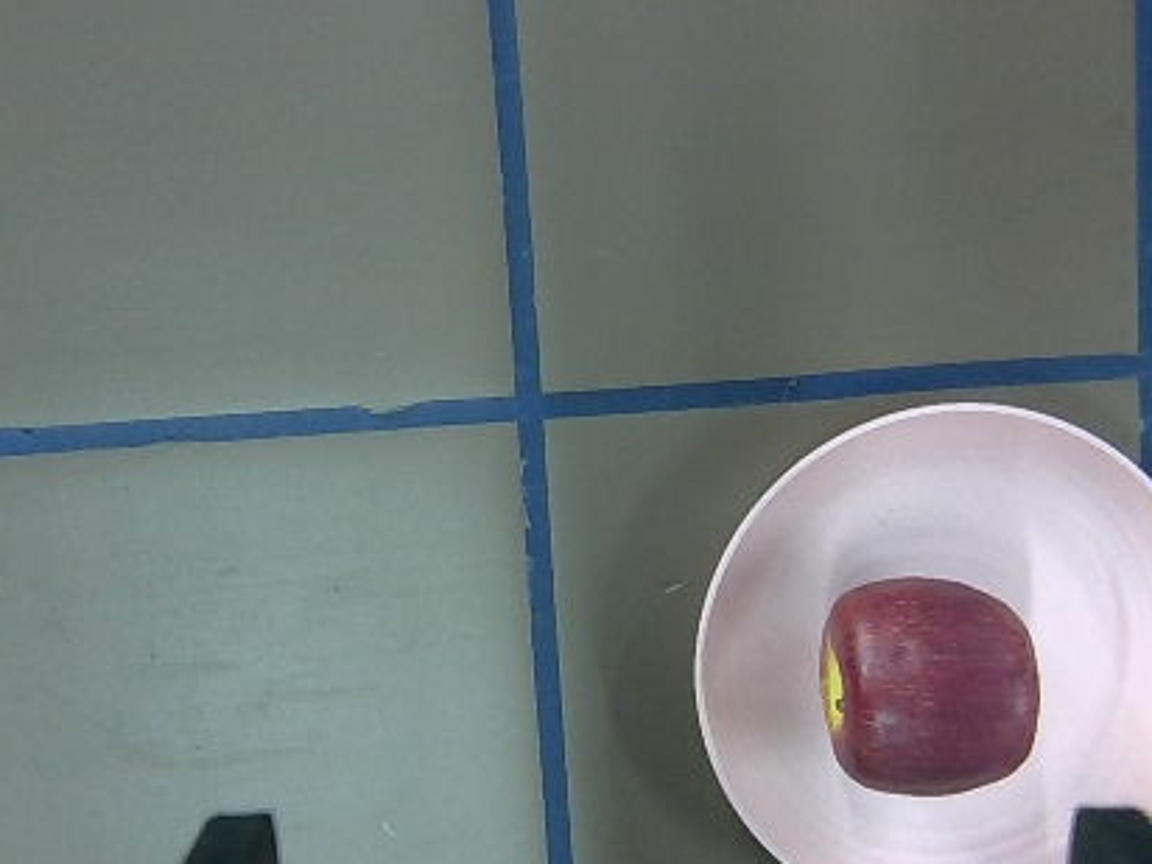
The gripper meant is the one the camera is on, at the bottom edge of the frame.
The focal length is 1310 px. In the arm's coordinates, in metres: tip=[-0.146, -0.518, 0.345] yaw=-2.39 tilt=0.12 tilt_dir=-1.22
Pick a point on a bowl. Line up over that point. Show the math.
Bowl: pixel (1005, 501)
Spot straight below the gripper: (586, 542)
Error right in the picture ≈ 0.159 m
Error up in the picture ≈ 0.014 m
Picture right, in the arm's axes = (cos(yaw), sin(yaw)) = (cos(-2.39), sin(-2.39)) = (-0.731, -0.683)
Picture up, in the arm's axes = (-sin(yaw), cos(yaw)) = (0.683, -0.731)
Move = error right × picture right + error up × picture up = 0.159 × (-0.731, -0.683) + 0.014 × (0.683, -0.731) = (-0.107, -0.119) m
Target = tip + move = (-0.146, -0.518) + (-0.107, -0.119) = (-0.253, -0.637) m
Length of the move = √((-0.107)² + (-0.119)²) = 0.160 m
Lined up before the move (within 0.02 m)? 0.160 ≥ 0.02, so no
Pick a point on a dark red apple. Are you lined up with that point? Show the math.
Dark red apple: pixel (929, 664)
Spot straight below the gripper: (586, 542)
Error right in the picture ≈ 0.111 m
Error up in the picture ≈ -0.034 m
Picture right, in the arm's axes = (cos(yaw), sin(yaw)) = (cos(-2.39), sin(-2.39)) = (-0.731, -0.683)
Picture up, in the arm's axes = (-sin(yaw), cos(yaw)) = (0.683, -0.731)
Move = error right × picture right + error up × picture up = 0.111 × (-0.731, -0.683) + (-0.034) × (0.683, -0.731) = (-0.104, -0.051) m
Target = tip + move = (-0.146, -0.518) + (-0.104, -0.051) = (-0.250, -0.569) m
Length of the move = √((-0.104)² + (-0.051)²) = 0.116 m
Lined up (within 0.02 m)? 0.116 ≥ 0.02, so no
